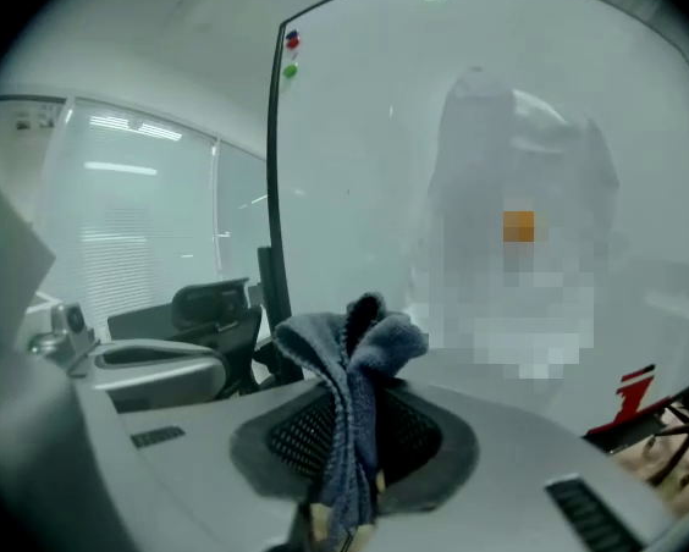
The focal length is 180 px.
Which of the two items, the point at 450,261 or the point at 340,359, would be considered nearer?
the point at 340,359

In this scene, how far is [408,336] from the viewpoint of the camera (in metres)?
0.082

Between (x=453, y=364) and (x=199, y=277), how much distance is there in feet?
5.298

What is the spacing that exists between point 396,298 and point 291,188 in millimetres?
200

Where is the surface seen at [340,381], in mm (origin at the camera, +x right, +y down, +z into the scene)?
(-3, 51, 81)

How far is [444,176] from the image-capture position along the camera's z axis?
0.155 m

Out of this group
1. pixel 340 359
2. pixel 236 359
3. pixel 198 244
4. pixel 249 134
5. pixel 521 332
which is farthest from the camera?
pixel 249 134

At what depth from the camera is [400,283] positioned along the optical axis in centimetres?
19.0

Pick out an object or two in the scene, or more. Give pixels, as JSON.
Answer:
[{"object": "cloth", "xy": [357, 340]}]

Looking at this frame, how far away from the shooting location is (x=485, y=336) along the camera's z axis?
152 millimetres

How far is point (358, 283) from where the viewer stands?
21.1 centimetres

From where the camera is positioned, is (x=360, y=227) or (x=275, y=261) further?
(x=275, y=261)

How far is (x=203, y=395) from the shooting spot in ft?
0.311

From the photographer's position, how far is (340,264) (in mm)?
219

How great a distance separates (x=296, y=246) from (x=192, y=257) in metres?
1.425

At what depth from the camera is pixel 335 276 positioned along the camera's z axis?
0.224 metres

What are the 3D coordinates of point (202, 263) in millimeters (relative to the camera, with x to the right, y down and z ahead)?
(-1099, -111, 1246)

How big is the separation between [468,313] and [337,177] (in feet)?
0.687
